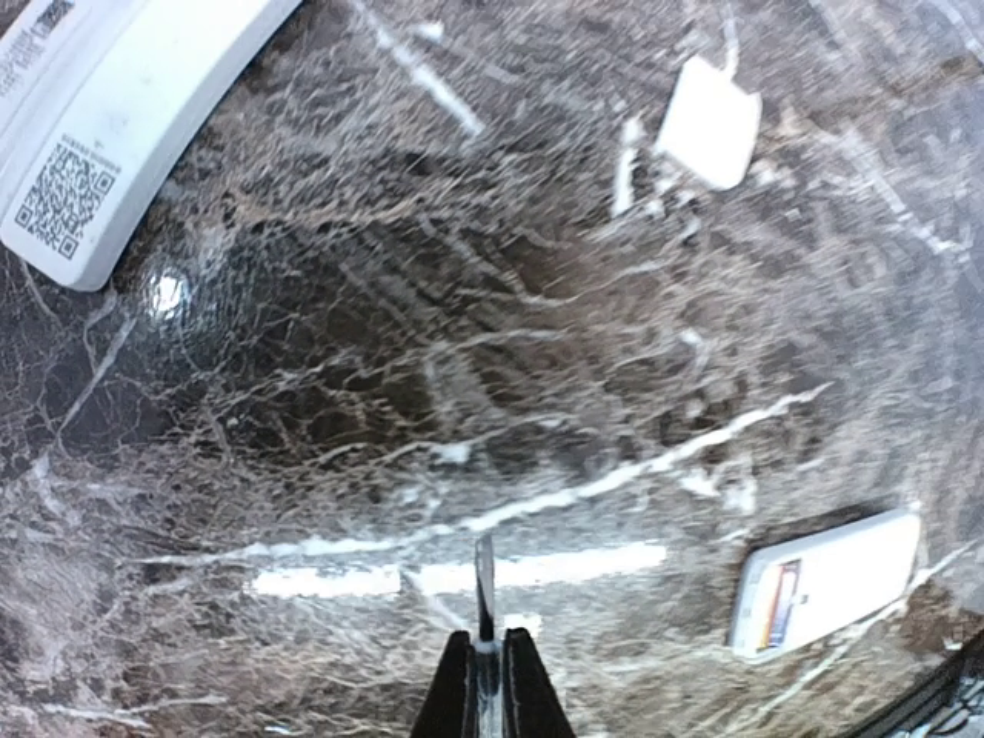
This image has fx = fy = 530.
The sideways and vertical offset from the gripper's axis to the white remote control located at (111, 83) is 10.5 centimetres to the left and 11.7 centimetres up.
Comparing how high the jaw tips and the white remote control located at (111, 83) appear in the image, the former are lower.
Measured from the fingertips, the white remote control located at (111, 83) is 17.1 centimetres away.
